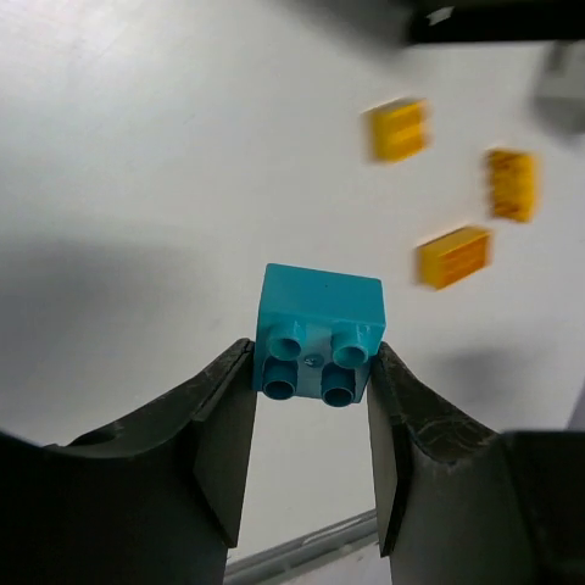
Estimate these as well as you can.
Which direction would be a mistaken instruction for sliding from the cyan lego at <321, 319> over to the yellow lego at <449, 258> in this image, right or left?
left
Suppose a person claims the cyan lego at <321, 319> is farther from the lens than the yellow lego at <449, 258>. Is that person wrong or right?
wrong
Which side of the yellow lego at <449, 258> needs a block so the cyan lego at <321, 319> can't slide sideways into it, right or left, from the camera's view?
left
